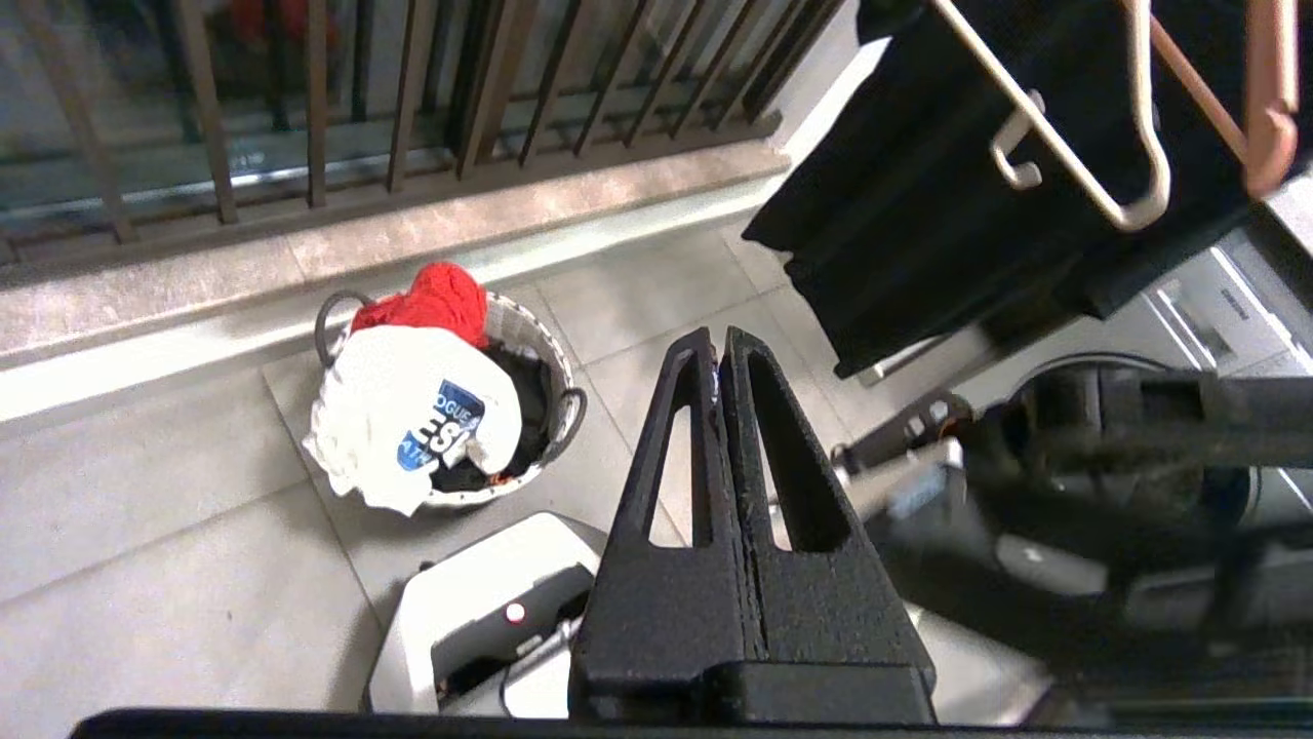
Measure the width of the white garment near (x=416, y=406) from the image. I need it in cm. approximately 28.0 centimeters
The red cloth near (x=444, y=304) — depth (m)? approximately 1.063 meters
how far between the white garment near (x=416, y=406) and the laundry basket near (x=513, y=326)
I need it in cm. approximately 31.0 centimeters
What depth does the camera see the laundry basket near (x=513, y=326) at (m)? approximately 1.183 meters
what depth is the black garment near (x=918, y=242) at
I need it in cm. approximately 93.0 centimeters
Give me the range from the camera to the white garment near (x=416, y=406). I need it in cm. approximately 91.2 centimeters
